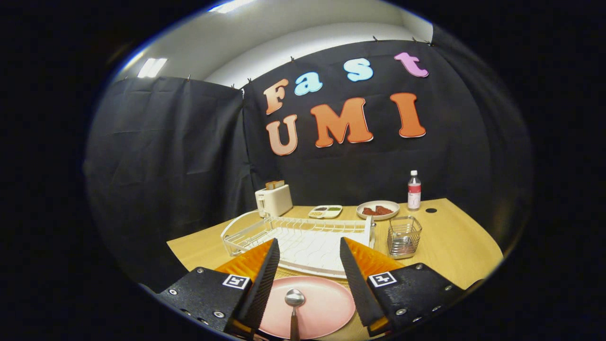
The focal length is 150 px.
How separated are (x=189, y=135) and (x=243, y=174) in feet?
1.918

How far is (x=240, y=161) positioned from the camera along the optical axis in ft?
3.882

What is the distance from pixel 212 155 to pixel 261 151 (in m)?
0.391

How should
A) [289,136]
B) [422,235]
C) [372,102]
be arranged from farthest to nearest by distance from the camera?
[289,136] → [372,102] → [422,235]

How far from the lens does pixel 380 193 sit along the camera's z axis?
736mm

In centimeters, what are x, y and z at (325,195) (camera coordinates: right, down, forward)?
(10.6, 12.5, 90.2)

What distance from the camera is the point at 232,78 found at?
1.548 m

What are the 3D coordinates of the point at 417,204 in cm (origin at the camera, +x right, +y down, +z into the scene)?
(44.1, 12.8, 50.4)

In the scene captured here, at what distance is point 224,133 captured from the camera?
3.594 ft

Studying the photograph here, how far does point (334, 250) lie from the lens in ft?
1.225

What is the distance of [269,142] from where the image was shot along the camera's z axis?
1102mm

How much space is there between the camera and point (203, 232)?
59.1cm

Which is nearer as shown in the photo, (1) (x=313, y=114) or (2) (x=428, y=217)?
(2) (x=428, y=217)

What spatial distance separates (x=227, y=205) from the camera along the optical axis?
107.3cm

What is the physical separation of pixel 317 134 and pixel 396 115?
0.474 meters

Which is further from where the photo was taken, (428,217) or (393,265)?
(428,217)

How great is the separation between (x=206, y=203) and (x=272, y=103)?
1.005 metres
